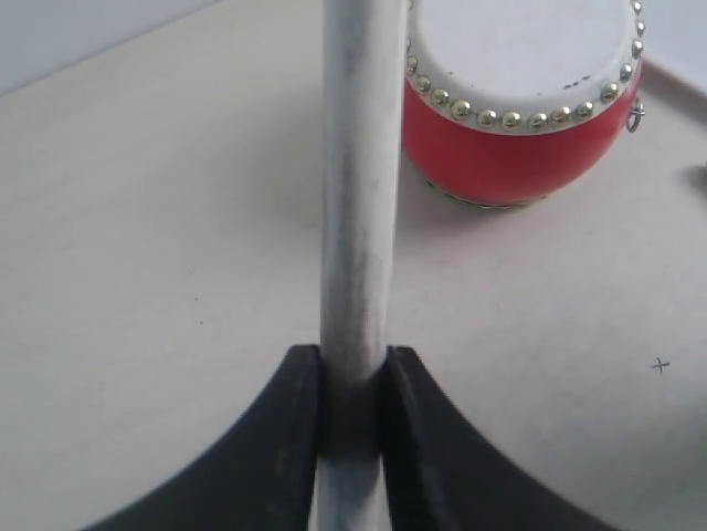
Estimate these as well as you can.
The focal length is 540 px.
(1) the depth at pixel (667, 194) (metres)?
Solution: 0.352 metres
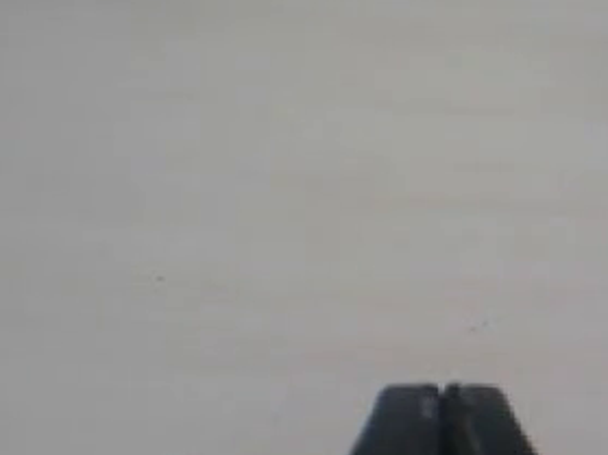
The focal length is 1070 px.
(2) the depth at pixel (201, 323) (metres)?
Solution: 0.394 metres
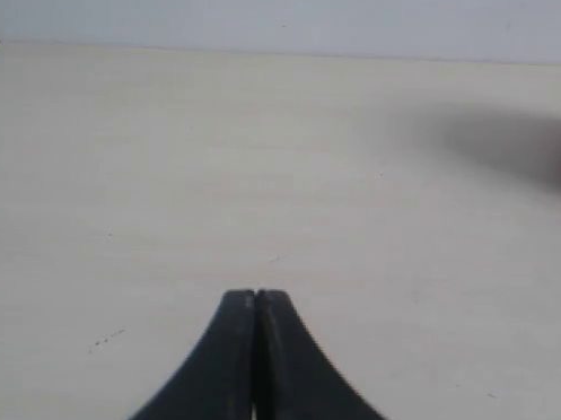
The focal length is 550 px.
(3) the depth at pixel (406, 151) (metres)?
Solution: 0.505 metres
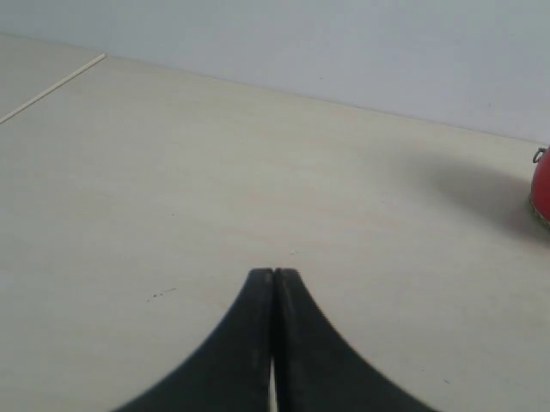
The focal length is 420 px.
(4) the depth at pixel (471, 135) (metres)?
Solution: 0.653 metres
